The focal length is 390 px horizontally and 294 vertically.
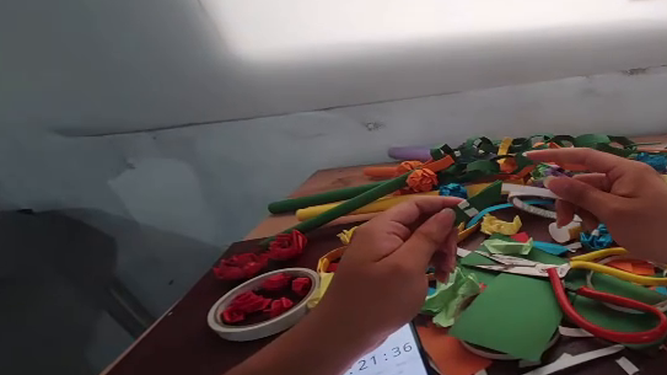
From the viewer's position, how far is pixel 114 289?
1206 mm

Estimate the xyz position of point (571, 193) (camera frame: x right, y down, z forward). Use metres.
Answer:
(0.160, 0.009, 0.242)

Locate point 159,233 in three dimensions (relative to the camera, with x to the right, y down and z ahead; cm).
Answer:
(-32.4, 12.0, 108.4)

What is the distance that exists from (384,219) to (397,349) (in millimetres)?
140

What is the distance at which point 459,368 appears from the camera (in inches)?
11.00

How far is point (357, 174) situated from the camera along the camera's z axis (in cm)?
73.2

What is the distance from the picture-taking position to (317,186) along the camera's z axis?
732mm

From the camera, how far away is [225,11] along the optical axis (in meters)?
0.702

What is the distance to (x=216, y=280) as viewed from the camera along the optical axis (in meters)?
0.507

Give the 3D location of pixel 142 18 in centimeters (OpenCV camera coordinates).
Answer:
(-26.5, -34.5, 75.1)

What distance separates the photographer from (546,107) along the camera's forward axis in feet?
2.086

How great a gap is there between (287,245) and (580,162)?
35.6 centimetres

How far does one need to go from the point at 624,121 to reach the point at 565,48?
0.231 metres

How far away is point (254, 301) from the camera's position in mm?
439

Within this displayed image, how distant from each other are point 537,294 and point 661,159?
272 millimetres

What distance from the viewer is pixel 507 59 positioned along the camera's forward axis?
59.9 cm
